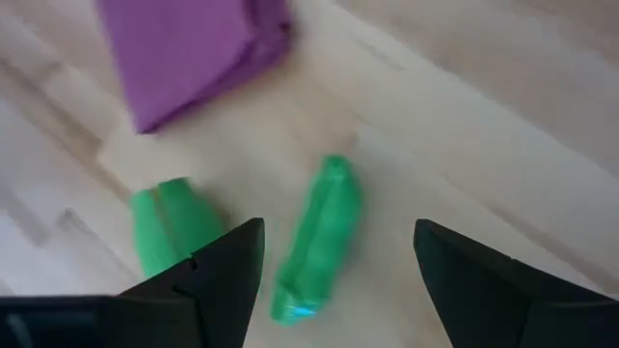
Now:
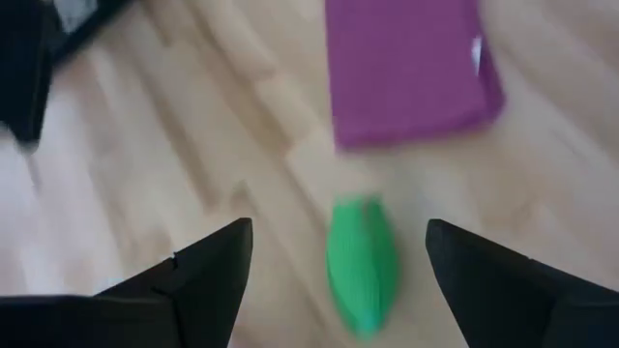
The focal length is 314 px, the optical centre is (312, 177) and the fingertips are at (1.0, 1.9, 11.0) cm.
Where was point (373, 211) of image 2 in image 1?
[169, 188]
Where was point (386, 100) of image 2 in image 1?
[170, 61]
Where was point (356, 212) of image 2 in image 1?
[148, 195]
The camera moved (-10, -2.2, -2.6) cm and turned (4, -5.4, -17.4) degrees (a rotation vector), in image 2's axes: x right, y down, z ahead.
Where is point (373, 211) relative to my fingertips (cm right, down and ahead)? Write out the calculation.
In image 1: (169, 188)
Lens distortion: small
With the camera's turn undone = (169, 188) rotated by (-4, 5.4, 17.4) degrees = (203, 171)
Disparity in x = 203 - 373 = -170 px
Pixels from centre = 203 - 312 = -109 px
Depth = (focal length * move right - pixels from centre * move ahead) / disparity = (314 * (-10) - (-109) * (-2.6)) / (-170) = (-3140 - 283.4) / (-170) = -3423.4 / (-170) = 20.1 cm
Right of the camera = (x - centre x) * depth / focal length = (373 - 312) * 20.1 / 314 = 3.9 cm
Down from the camera = (y - centre y) * depth / focal length = (211 - 177) * 20.1 / 314 = 2.2 cm
From the fingertips = (right, down, depth) - fingertips = (3.9, 2.2, 20.1) - (1.0, 1.9, 11.0) = (2.9, 0.3, 9.1) cm
Between the fingers? no
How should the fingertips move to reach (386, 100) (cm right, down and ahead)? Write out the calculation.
In image 1: (170, 61)
Lens distortion: small
With the camera's turn undone = (170, 61) rotated by (-4, 5.4, 17.4) degrees = (242, 58)
Disparity in x = 242 - 386 = -144 px
Pixels from centre = 242 - 312 = -70 px
Depth = (focal length * move right - pixels from centre * move ahead) / disparity = (314 * (-10) - (-70) * (-2.6)) / (-144) = (-3140 - 182) / (-144) = -3322 / (-144) = 23.1 cm
Right of the camera = (x - centre x) * depth / focal length = (386 - 312) * 23.1 / 314 = 5.4 cm
Down from the camera = (y - centre y) * depth / focal length = (100 - 177) * 23.1 / 314 = -5.7 cm
From the fingertips = (right, down, depth) - fingertips = (5.4, -5.7, 23.1) - (1.0, 1.9, 11.0) = (4.4, -7.6, 12.1) cm
Between the fingers? no
